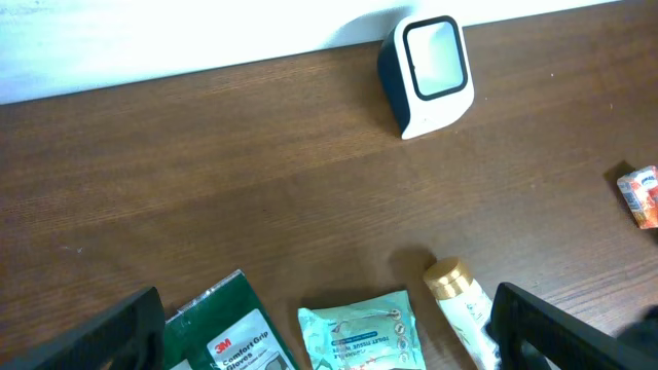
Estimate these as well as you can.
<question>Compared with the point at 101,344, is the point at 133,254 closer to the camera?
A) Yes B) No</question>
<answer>B</answer>
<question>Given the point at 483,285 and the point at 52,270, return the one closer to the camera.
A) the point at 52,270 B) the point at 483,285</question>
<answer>A</answer>
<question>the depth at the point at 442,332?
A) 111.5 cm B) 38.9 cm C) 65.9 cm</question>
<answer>B</answer>
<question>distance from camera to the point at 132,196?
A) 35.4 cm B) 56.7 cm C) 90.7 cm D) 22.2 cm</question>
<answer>A</answer>
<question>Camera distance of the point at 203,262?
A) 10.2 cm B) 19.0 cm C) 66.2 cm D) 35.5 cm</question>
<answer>D</answer>
